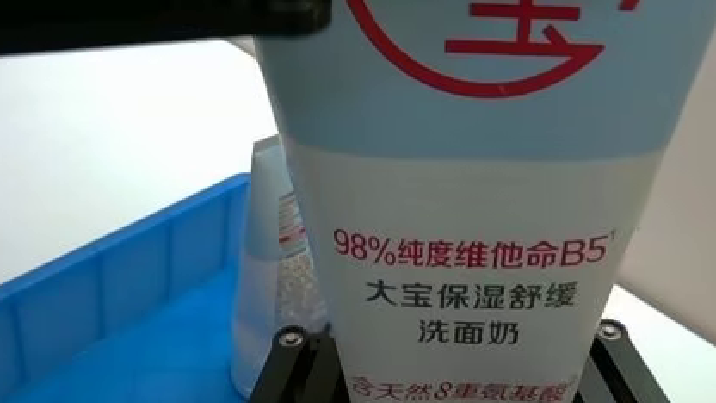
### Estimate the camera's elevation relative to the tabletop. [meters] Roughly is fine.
0.34 metres

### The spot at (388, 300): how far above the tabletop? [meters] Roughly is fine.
0.27 metres

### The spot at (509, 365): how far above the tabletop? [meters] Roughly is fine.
0.26 metres

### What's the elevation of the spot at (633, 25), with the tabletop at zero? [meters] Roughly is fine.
0.31 metres

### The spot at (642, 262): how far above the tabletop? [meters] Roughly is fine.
0.02 metres

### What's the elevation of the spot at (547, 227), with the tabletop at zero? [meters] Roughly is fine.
0.29 metres

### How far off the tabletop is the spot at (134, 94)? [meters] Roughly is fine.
0.00 metres

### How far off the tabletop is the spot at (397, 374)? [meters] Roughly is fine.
0.25 metres

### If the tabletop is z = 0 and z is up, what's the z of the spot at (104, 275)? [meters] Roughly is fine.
0.05 metres

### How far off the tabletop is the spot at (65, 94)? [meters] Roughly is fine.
0.00 metres

